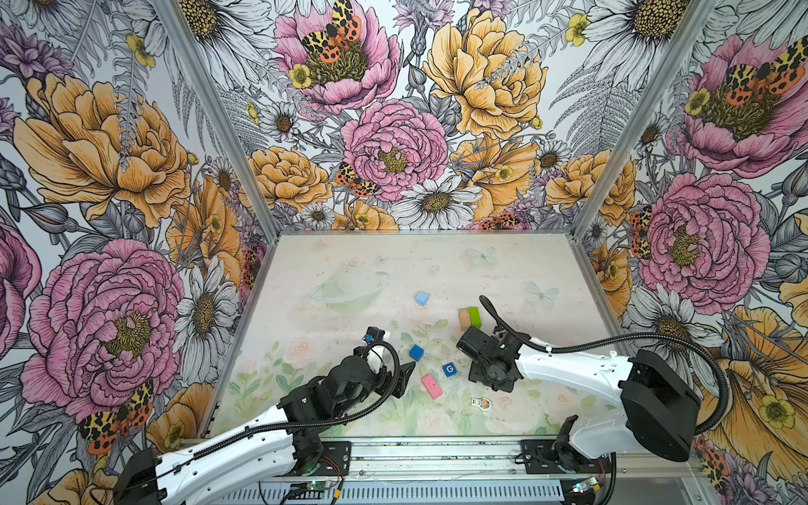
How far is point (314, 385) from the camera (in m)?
0.62
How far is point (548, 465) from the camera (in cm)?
74.6
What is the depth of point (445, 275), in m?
1.11
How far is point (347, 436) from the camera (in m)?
0.79
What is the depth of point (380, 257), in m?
1.16
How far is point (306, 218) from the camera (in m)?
1.23
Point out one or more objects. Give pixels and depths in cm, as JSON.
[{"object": "pink rectangular block", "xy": [429, 383], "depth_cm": 86.0}, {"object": "blue letter G block", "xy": [449, 369], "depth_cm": 88.4}, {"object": "dark blue cube", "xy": [416, 352], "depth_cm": 91.0}]
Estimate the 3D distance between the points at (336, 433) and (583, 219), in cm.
110.0
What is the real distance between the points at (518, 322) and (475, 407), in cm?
30.1
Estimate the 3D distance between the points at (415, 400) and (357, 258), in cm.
53.4
